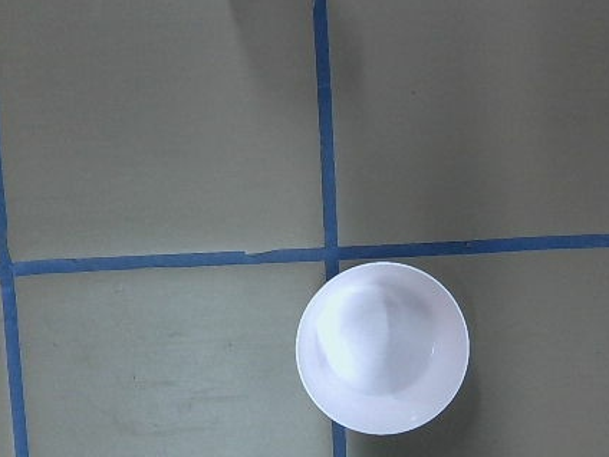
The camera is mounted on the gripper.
Set the gripper width for the pale pink bowl: how wide is it? -> The breadth of the pale pink bowl is about 12.4 centimeters.
In this picture, how far from the camera is the pale pink bowl? -> The pale pink bowl lies at roughly 50.0 centimeters from the camera.
